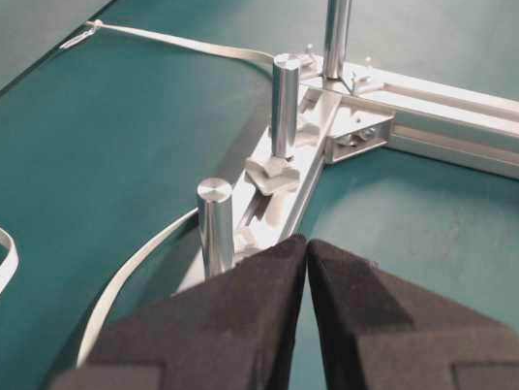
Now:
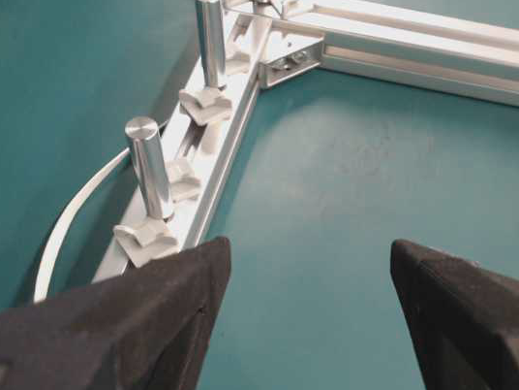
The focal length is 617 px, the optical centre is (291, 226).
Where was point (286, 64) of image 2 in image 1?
[352, 141]
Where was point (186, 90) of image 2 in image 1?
[252, 159]
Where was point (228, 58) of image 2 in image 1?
[298, 129]
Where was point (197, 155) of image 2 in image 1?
[260, 226]
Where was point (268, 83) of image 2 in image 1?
[333, 159]
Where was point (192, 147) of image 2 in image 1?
[254, 218]
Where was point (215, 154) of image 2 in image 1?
[279, 226]
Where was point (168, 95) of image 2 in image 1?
[231, 165]
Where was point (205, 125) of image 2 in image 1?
[271, 195]
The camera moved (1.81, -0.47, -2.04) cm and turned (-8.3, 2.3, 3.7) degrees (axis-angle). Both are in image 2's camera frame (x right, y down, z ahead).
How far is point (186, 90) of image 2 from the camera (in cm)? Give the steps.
In image 1: (252, 159)
Lens distortion: small
Without the rotation = (252, 159) rotated by (8.3, -2.3, -3.7) degrees = (218, 70)
Disparity in x = 218 - 186 = 32 px
Pixels from centre = 218 - 291 = -73 px
Depth = (focal length * move right - pixels from centre * move ahead) / disparity = (617 * 1.81 - (-73) * (-2.04)) / 32 = (1116.77 - 148.92) / 32 = 967.85 / 32 = 30.2 cm
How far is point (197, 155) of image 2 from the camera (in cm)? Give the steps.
In image 1: (260, 226)
Lens distortion: small
Without the rotation = (260, 226) rotated by (8.3, -2.3, -3.7) degrees = (232, 139)
Disparity in x = 232 - 197 = 35 px
Pixels from centre = 232 - 291 = -59 px
Depth = (focal length * move right - pixels from centre * move ahead) / disparity = (617 * 1.81 - (-59) * (-2.04)) / 35 = (1116.77 - 120.36) / 35 = 996.41 / 35 = 28.5 cm
